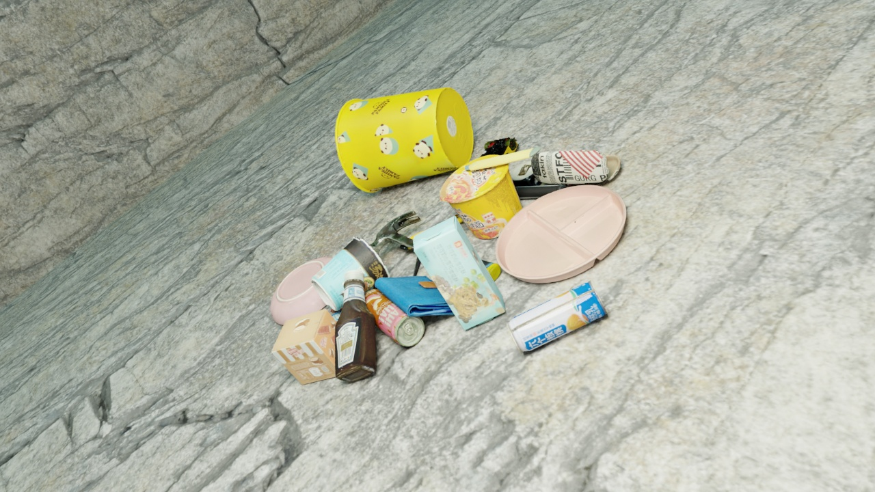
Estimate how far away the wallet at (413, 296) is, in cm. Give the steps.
Edges: (375, 281), (453, 314)
Physical size parallel to the image plane ≈ 14.5 cm
Size in pixels = √((453 - 375)² + (314 - 281)²) = 85 px
Focal length ≈ 630 px
Depth = focal length × physical size / size in pixels = 630 × 14.5 / 85 = 107.5 cm
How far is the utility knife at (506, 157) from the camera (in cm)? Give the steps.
Edges: (465, 167), (538, 151)
Physical size parallel to the image plane ≈ 13.7 cm
Size in pixels = √((538 - 465)² + (167 - 151)²) = 75 px
Depth = focal length × physical size / size in pixels = 630 × 13.7 / 75 = 115.1 cm
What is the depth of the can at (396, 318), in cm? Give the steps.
Edges: (365, 295), (424, 335)
Physical size parallel to the image plane ≈ 12.3 cm
Size in pixels = √((424 - 365)² + (335 - 295)²) = 71 px
Depth = focal length × physical size / size in pixels = 630 × 12.3 / 71 = 109.1 cm
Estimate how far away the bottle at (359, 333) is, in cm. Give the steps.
Edges: (356, 271), (356, 381)
Physical size parallel to the image plane ≈ 19.1 cm
Size in pixels = 381 - 271 = 110 px
Depth = focal length × physical size / size in pixels = 630 × 19.1 / 110 = 109.4 cm
